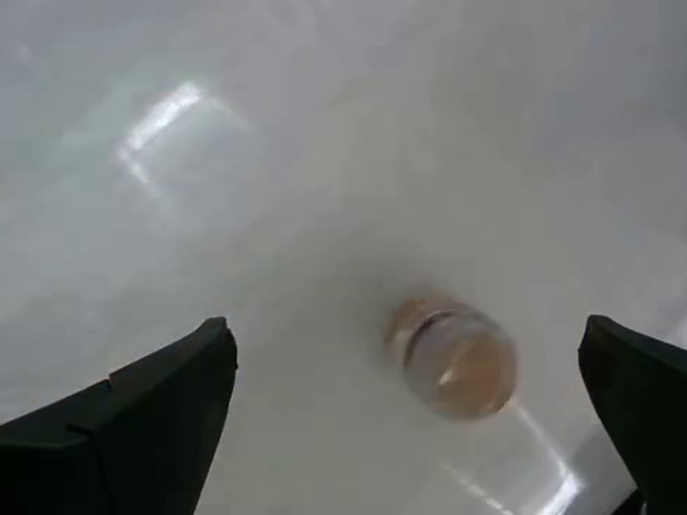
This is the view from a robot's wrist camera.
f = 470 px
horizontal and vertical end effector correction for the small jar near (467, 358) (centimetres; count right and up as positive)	[3, -4]
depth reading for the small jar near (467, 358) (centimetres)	17
